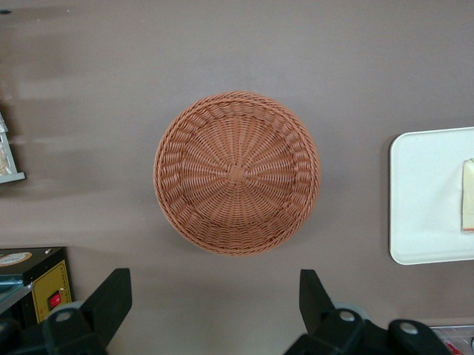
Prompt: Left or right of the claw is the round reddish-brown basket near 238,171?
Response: Right

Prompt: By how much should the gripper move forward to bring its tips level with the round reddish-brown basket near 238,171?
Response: 15.3in

